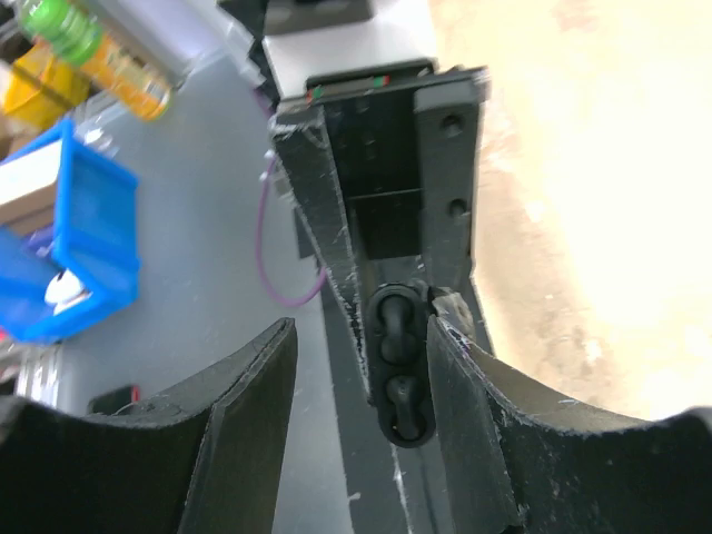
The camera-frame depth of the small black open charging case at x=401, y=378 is 17.0 cm.
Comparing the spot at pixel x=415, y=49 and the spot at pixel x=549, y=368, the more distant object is the spot at pixel x=549, y=368.
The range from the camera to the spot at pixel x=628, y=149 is 37.3 cm.
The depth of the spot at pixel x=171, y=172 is 61.0 cm.
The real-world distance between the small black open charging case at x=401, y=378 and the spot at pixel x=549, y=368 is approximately 22.1 cm.
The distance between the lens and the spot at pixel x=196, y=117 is 62.7 cm.
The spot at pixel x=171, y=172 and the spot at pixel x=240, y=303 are 25.1 cm apart.
